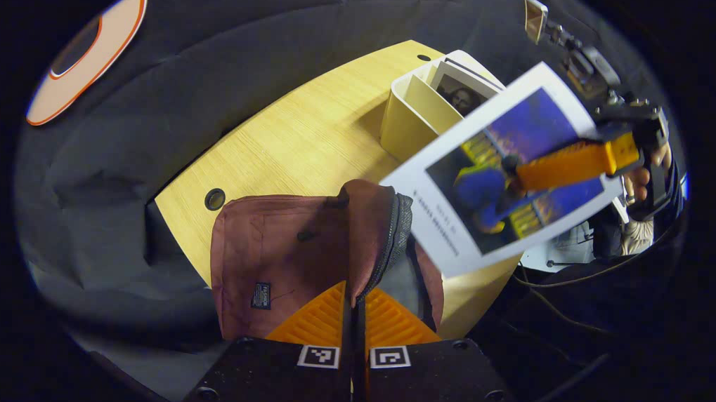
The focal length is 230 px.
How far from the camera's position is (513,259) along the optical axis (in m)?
0.44

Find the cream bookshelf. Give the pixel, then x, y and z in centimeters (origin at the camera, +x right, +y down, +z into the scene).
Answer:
(409, 115), at (8.8, -16.4, 34.9)

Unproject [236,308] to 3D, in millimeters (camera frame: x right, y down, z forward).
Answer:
(-191, 197, 283)

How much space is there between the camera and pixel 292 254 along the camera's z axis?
33.9cm

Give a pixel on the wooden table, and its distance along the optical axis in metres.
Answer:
[293, 143], 0.482 metres

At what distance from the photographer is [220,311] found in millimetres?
268

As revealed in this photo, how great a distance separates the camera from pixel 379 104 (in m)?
0.55

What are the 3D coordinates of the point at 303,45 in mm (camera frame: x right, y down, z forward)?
(-109, -373, 357)

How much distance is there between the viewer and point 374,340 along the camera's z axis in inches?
3.10

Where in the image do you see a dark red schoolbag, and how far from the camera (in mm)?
(279,248), 335 mm

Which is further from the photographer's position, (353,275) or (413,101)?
(413,101)

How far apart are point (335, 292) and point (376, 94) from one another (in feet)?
1.98

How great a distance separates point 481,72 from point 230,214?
71.4 cm

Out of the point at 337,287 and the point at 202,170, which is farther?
the point at 202,170

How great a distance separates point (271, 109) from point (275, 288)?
0.48m

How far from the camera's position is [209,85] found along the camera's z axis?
0.28m

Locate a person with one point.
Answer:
[634, 234]

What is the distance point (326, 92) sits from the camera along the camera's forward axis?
547mm

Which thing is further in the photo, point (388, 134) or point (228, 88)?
point (388, 134)

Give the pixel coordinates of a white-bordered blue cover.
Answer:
(504, 171)

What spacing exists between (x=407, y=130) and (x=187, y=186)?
1.638 ft

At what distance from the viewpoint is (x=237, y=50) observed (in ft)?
0.82
